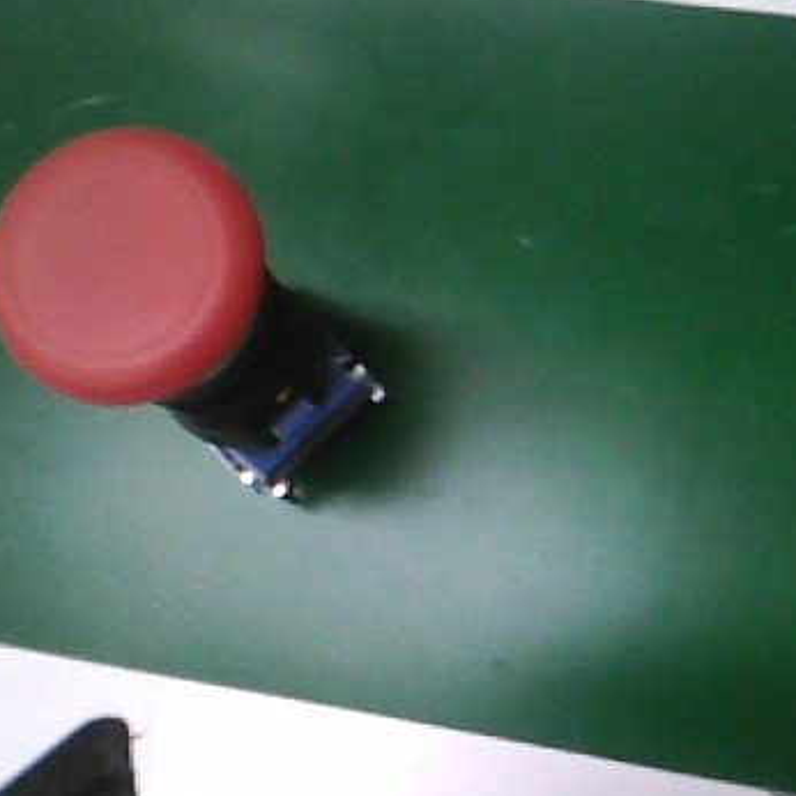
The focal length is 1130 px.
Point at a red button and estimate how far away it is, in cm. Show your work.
Position in the image: (125, 256)
Edge pixels: (126, 129), (126, 403)
Size in pixels = 403 - 129 = 274 px
True size: about 3.4 cm
Distance = focal length * true size / size in pixels = 1130 * 3.4 / 274 = 14.0 cm
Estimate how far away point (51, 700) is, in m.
0.291
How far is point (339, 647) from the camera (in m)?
0.214
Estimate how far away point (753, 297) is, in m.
0.217
